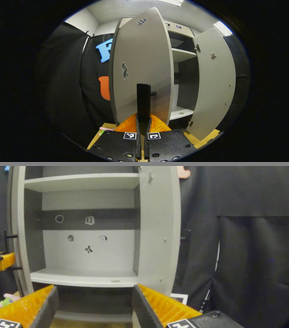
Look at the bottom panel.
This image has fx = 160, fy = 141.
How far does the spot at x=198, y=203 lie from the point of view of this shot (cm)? ~115.2 cm
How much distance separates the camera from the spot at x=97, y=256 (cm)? ~85.3 cm
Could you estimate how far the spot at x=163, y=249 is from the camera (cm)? ~31.8 cm
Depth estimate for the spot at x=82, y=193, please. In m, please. ~0.742 m
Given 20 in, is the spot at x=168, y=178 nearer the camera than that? Yes
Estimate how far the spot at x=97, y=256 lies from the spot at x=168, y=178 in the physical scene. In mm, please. ~704 mm
